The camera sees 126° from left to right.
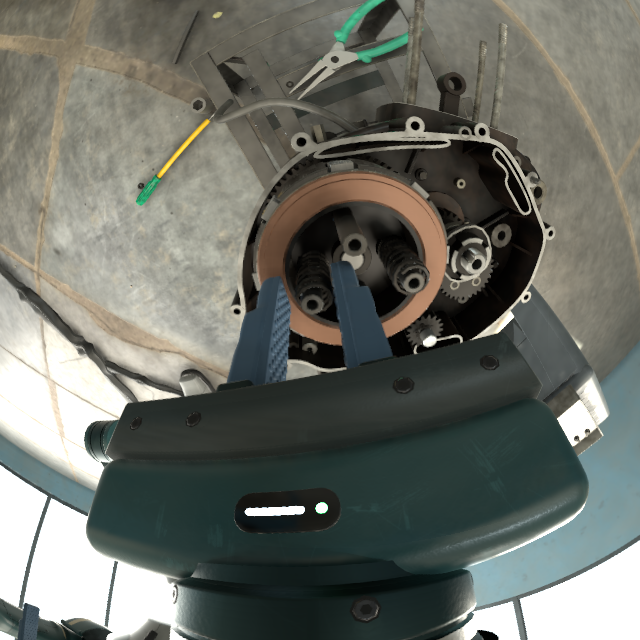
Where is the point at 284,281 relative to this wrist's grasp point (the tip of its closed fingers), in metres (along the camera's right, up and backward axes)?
(-0.014, 0.003, -0.008)

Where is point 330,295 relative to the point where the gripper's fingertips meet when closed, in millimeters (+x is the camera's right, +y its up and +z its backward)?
(10, -6, 10)

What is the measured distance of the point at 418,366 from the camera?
62 mm

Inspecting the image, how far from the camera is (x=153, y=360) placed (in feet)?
2.833

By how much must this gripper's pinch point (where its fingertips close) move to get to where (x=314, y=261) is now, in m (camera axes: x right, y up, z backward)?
(0.002, 0.015, -0.009)

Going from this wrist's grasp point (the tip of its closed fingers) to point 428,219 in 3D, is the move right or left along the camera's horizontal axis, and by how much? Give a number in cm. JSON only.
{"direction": "right", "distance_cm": 6.3}

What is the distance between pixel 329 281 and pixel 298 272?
0.019 metres

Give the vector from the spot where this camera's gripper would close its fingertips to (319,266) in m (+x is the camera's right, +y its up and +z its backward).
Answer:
(0.005, 0.011, -0.005)

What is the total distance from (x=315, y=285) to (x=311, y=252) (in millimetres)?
40

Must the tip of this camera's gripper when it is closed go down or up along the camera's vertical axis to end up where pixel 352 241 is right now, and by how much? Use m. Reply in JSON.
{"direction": "up", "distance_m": 0.019}

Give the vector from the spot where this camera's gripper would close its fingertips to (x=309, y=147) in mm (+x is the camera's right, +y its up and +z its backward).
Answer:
(-1, 86, -3)

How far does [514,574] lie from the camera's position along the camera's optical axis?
0.982m

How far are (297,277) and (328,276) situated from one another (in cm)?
1.7

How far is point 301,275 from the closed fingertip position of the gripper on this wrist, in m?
0.007

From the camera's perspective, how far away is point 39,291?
673mm

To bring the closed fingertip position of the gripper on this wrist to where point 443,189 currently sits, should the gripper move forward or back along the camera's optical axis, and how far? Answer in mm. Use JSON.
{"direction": "forward", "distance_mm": 56}

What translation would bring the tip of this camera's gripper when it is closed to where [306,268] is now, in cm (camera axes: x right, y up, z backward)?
(-0.2, 0.9, 0.1)

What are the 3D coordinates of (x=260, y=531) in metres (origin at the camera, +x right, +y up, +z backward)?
(-0.010, -0.035, -0.039)

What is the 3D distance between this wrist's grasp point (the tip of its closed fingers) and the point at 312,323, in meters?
0.032

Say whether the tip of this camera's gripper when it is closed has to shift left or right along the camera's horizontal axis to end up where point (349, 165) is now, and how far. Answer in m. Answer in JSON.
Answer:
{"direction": "right", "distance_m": 0.020}
